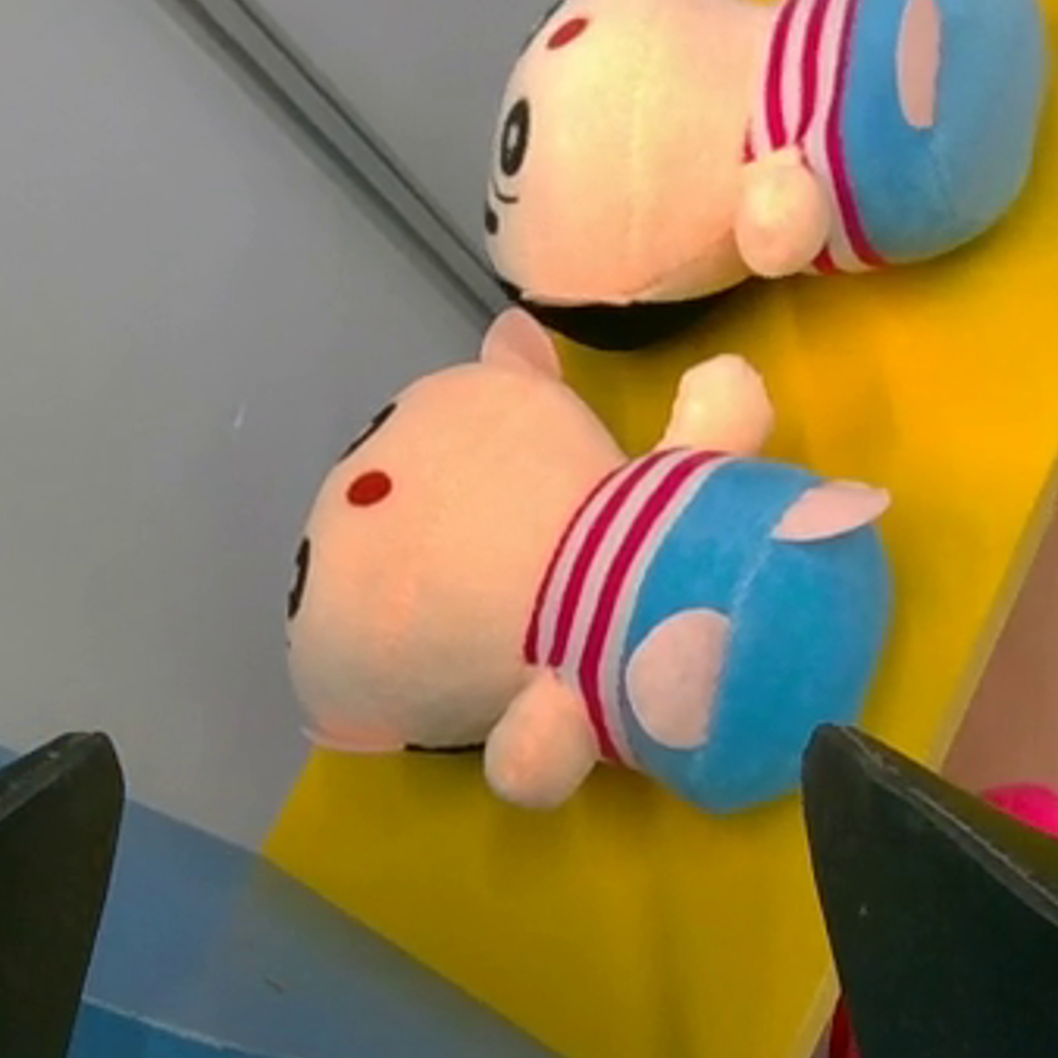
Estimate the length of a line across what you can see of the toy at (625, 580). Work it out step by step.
Physical size ≈ 14.6 cm
Edge pixels: (315, 513), (884, 637)
Size in pixels = √((884 - 315)² + (637 - 513)²) = 582 px
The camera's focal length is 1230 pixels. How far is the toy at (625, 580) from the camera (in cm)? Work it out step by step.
Distance from the camera = focal length · physical size / size in pixels = 1230 · 14.6 / 582 = 30.9 cm
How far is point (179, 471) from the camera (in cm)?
55.5
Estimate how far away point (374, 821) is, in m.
0.401
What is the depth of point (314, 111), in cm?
71.0
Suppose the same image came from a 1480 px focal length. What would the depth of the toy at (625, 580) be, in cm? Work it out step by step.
Distance from the camera = focal length · physical size / size in pixels = 1480 · 14.6 / 582 = 37.1 cm
